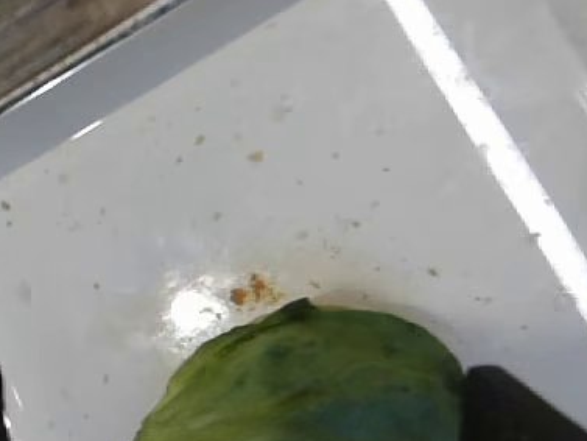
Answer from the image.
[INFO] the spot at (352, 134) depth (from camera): 23.4 cm
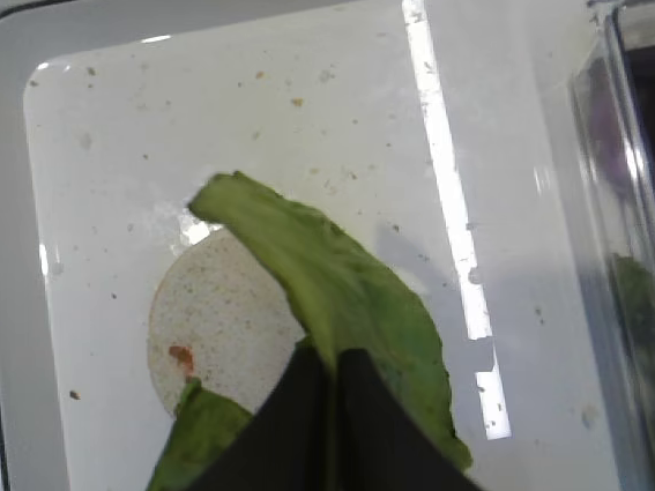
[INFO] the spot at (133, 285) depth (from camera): 23.1 cm
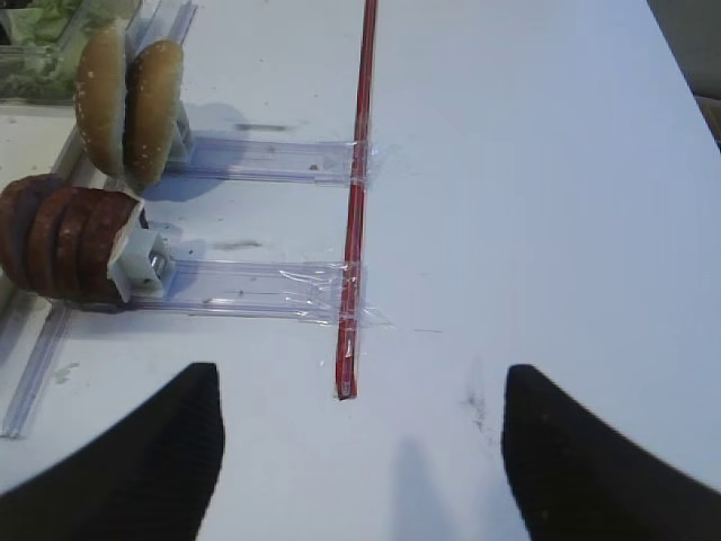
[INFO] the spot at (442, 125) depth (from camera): 42.4 cm
